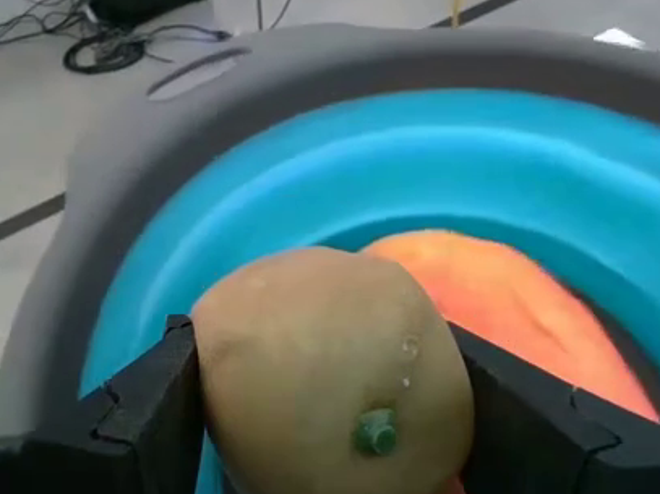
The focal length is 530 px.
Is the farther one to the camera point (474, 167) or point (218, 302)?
point (474, 167)

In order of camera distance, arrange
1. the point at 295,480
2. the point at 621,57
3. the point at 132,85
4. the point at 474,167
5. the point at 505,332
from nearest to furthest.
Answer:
the point at 295,480
the point at 505,332
the point at 621,57
the point at 474,167
the point at 132,85

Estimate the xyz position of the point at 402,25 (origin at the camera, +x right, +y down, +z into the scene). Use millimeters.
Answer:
(274, -858, 2063)

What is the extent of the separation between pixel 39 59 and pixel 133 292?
2.341m

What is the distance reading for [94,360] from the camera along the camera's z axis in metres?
0.111

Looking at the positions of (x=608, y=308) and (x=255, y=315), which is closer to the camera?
(x=255, y=315)

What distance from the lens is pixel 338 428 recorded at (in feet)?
0.265

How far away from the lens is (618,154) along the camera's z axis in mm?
162

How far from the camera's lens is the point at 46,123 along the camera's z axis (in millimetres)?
1779

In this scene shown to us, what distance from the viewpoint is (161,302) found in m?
0.128

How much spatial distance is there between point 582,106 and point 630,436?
0.122 metres

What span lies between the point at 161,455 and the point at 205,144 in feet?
0.313

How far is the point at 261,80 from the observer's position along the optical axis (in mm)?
150

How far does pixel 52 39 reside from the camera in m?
2.091

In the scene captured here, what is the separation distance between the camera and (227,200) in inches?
5.87

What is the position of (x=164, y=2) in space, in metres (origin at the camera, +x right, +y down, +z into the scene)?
(-0.705, -1.042, 2.161)

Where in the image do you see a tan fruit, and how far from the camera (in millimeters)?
(328, 381), 81 millimeters

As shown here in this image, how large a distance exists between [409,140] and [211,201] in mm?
66

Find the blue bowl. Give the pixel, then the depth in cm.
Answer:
(594, 209), 17.0 cm
